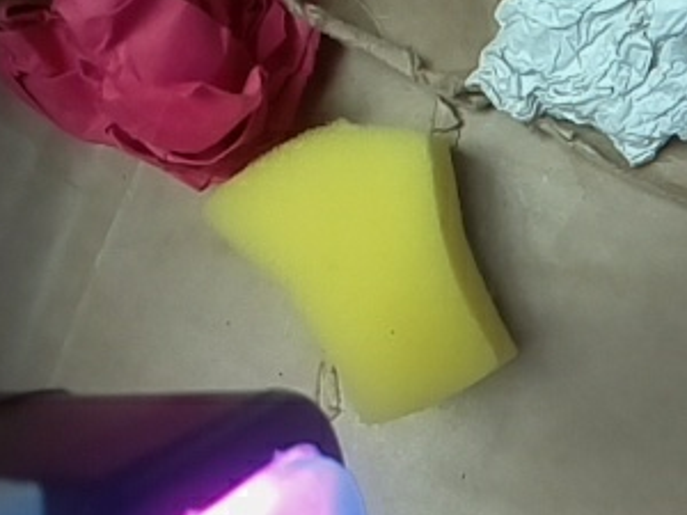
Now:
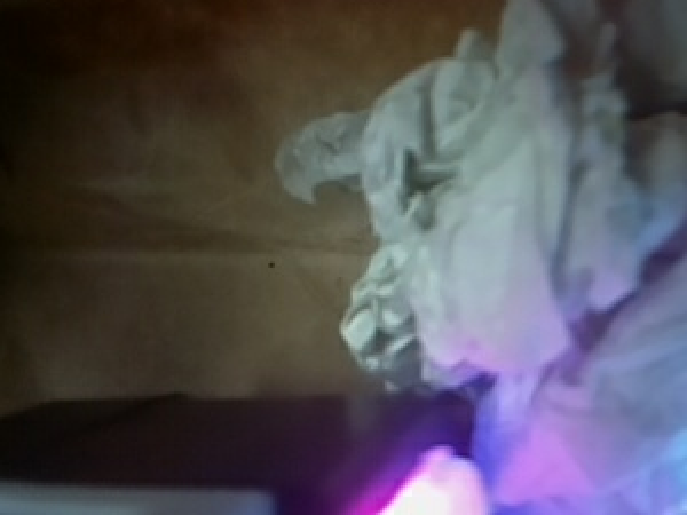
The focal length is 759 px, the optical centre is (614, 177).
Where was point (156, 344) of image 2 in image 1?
out of view
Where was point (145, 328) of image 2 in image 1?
out of view
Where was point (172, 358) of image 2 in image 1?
out of view
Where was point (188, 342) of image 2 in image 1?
out of view
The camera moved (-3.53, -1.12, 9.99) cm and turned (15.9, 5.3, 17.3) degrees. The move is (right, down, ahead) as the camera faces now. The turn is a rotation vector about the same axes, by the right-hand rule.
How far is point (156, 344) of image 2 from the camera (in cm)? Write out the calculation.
Match in image 1: out of view, so can't triangulate
Depth by eye ≈ 7.3 cm
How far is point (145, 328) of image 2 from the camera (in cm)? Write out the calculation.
Match in image 1: out of view, so can't triangulate
Depth by eye ≈ 7.3 cm
